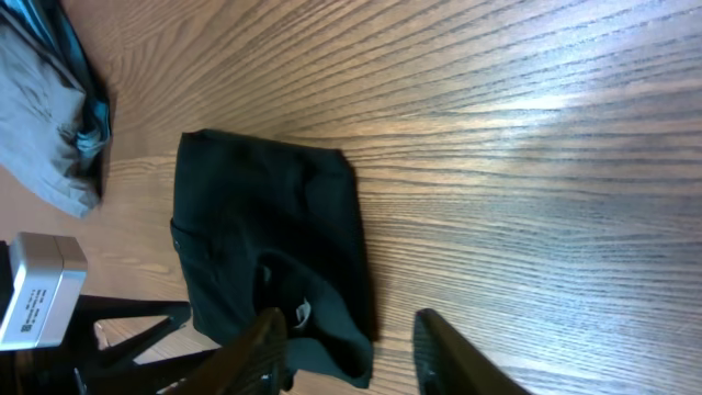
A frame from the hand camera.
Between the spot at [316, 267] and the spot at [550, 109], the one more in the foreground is the spot at [550, 109].
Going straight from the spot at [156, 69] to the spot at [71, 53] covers 177 millimetres.
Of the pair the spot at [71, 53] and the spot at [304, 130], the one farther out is the spot at [71, 53].
